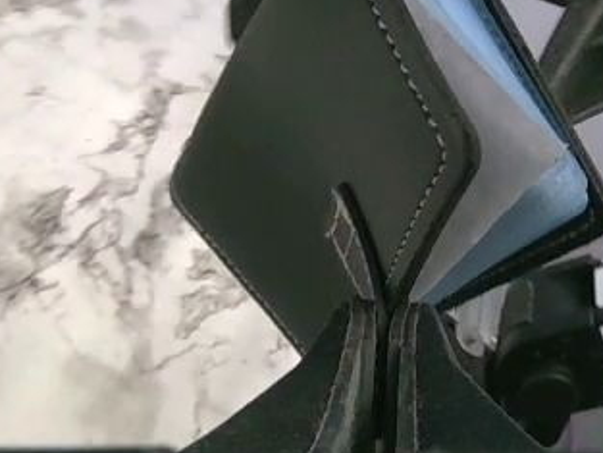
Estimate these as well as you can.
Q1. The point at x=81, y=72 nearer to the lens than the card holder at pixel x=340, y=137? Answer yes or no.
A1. no

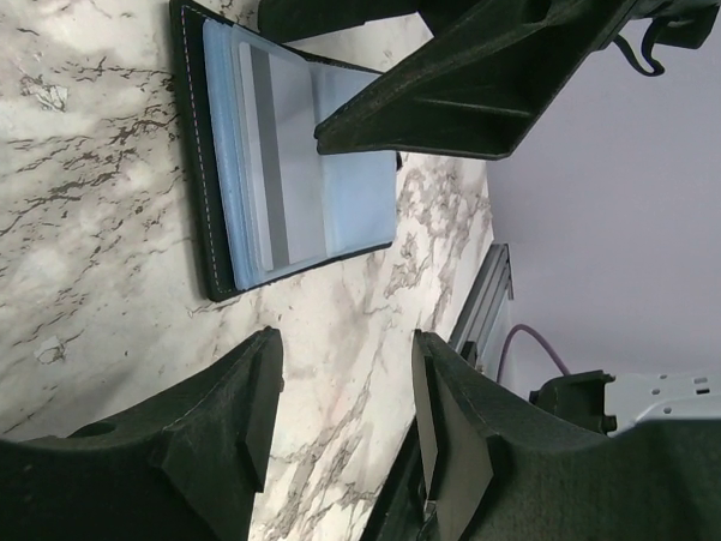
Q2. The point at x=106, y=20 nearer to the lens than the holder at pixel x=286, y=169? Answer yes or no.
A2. yes

